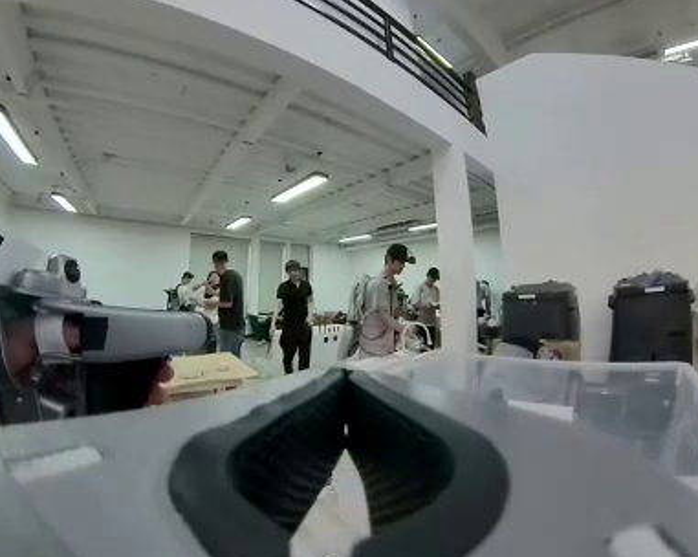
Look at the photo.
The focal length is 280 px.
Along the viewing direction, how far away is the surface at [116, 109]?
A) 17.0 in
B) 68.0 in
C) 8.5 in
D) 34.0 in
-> B
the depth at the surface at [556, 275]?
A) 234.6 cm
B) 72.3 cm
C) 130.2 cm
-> A
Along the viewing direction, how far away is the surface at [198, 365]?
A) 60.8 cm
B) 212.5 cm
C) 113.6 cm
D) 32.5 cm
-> B
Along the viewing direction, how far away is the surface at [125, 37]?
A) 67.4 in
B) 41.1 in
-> B
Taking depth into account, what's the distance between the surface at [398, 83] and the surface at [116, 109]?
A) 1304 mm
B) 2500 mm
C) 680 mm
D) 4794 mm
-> B
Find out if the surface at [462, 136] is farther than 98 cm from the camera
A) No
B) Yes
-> B
